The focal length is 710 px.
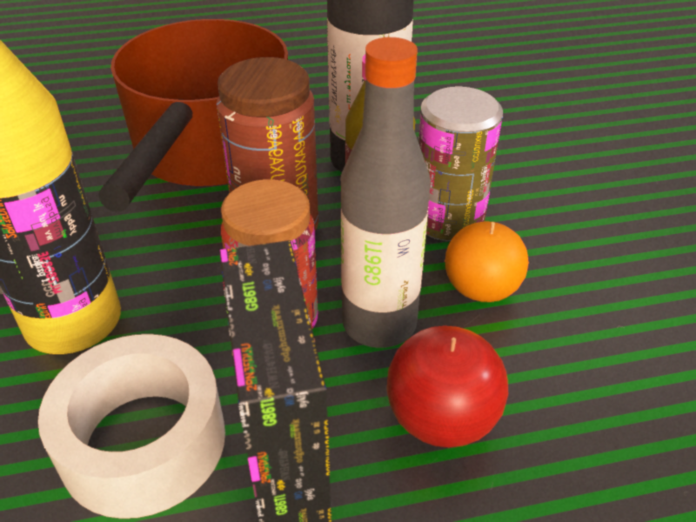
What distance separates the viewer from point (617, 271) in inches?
23.95

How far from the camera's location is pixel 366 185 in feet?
1.48

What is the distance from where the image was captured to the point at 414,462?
18.68 inches

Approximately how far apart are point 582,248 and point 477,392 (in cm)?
24.9

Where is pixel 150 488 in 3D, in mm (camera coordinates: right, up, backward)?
(-119, -137, -429)

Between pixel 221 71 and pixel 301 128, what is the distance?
28.2 centimetres

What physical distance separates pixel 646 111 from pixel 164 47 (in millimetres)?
534

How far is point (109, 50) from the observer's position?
0.91m

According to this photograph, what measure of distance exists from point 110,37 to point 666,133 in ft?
2.28

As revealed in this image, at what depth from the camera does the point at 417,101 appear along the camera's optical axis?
815mm

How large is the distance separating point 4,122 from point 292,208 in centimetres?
18.3

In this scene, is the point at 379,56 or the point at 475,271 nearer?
the point at 379,56

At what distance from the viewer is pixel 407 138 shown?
440 mm

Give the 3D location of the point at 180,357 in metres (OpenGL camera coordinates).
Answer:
(-0.113, -0.065, -0.479)

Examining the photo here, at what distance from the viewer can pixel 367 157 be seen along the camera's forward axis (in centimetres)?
44.5

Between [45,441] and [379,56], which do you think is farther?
[45,441]

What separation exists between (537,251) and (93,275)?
369mm

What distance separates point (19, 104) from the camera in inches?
16.59

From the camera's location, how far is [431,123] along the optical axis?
0.56m

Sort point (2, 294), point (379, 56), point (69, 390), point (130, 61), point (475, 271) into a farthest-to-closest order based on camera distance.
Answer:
point (130, 61) > point (2, 294) > point (475, 271) > point (69, 390) > point (379, 56)

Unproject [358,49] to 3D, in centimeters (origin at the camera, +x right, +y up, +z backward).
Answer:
(0.9, 18.3, -61.4)

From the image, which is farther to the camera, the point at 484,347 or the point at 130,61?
the point at 130,61

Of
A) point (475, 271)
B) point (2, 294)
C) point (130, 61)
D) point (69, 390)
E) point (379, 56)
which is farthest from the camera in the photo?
point (130, 61)
